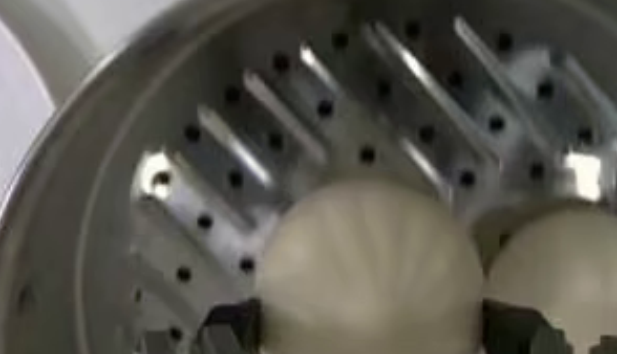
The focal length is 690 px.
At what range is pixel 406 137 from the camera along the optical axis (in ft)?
0.891

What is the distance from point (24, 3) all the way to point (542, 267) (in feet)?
1.107

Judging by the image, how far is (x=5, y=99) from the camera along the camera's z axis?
16.47 inches

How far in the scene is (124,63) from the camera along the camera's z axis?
0.214m

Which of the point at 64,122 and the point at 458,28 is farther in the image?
the point at 458,28

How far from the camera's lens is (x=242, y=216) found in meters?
0.285

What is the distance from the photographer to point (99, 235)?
0.922ft

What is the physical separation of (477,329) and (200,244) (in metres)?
0.121

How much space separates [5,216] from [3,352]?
5.1 cm

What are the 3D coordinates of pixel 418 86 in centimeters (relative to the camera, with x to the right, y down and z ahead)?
(4.4, -3.6, 26.7)

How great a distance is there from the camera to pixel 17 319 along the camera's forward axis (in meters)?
0.242

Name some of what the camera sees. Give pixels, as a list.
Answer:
- baozi (372, 279)

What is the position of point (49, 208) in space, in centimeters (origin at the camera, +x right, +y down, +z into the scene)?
(-9.0, 1.1, 24.3)

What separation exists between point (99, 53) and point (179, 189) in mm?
177

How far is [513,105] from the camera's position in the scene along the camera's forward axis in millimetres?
267

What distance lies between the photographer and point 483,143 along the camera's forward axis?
27.1 centimetres

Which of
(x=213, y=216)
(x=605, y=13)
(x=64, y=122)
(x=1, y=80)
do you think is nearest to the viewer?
(x=64, y=122)

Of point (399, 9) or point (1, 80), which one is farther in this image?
point (1, 80)
